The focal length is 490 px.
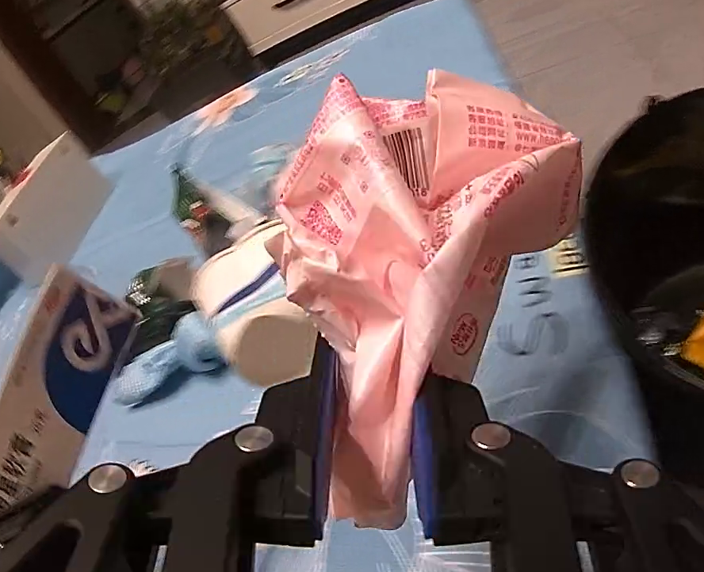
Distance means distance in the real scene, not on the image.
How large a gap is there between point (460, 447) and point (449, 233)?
0.144ft

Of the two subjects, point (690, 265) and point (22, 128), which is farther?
point (22, 128)

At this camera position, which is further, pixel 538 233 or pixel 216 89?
pixel 216 89

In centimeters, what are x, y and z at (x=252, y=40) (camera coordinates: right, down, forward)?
(-42.4, -99.9, 180.6)

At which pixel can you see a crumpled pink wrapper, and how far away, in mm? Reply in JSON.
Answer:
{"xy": [430, 214], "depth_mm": 107}

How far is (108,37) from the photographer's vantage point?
10.103 ft

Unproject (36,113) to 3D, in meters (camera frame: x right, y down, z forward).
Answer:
(-1.994, -0.997, 2.450)

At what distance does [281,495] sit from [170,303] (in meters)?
0.269

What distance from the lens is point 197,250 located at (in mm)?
428

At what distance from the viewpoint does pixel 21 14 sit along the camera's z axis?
217.1 cm

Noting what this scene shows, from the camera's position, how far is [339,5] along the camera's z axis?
1685mm

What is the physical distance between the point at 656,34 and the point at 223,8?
171.2 centimetres

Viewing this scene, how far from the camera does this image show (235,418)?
28.7 centimetres

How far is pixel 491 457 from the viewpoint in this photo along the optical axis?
77mm

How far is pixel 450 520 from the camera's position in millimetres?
68

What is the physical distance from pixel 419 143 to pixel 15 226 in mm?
610

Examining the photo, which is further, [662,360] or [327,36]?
[327,36]

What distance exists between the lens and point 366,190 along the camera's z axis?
0.354ft
